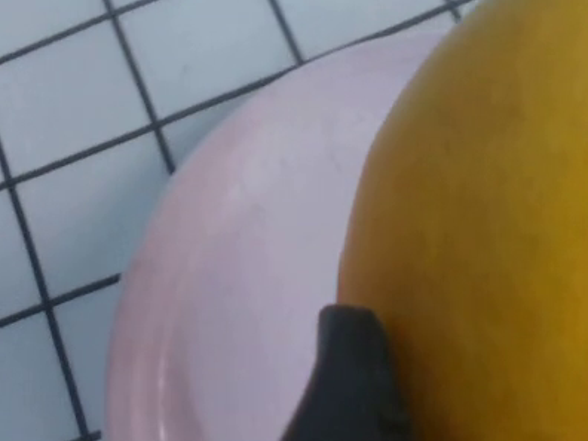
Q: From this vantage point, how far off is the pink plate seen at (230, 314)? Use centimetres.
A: 26.1 centimetres.
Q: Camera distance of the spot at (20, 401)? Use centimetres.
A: 26.8 centimetres.
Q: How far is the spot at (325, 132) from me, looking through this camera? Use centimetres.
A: 26.8 centimetres.
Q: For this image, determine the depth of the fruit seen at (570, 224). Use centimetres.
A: 8.3 centimetres.
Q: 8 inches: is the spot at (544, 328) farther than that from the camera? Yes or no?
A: No.
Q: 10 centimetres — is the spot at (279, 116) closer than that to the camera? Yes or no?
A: No.
